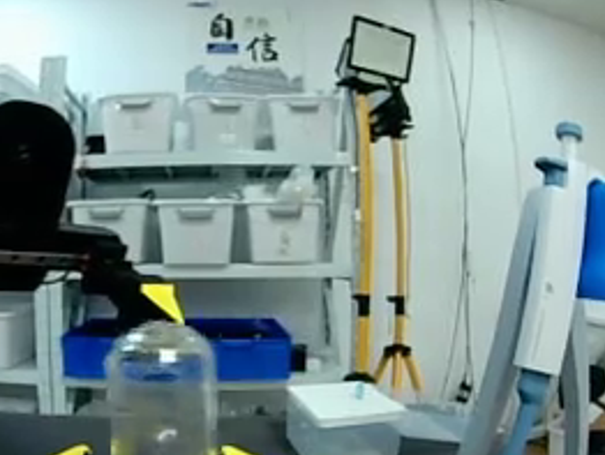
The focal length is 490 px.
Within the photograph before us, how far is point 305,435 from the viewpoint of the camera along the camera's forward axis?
19.60 inches

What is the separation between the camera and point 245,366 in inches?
66.22

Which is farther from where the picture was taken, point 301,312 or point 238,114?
point 301,312

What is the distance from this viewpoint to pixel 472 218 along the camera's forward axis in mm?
2607

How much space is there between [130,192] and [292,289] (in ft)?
2.921

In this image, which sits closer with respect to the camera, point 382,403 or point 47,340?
point 382,403

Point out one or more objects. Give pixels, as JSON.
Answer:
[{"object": "test tube", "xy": [162, 433]}]

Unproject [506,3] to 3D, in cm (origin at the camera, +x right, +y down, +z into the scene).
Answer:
(147.6, -148.4, 285.0)

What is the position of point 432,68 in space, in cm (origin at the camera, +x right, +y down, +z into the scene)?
(79.1, -90.2, 264.5)

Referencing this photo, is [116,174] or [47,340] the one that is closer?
[47,340]

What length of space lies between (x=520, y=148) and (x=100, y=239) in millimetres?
2920

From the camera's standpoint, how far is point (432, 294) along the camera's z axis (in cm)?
250.9

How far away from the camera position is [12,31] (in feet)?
7.067

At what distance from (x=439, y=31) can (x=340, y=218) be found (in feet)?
4.617

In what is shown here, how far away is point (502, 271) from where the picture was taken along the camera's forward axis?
2630 mm

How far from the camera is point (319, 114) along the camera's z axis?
6.214 ft

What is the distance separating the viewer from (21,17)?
217.1 cm

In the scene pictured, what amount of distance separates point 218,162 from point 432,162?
129.4 cm
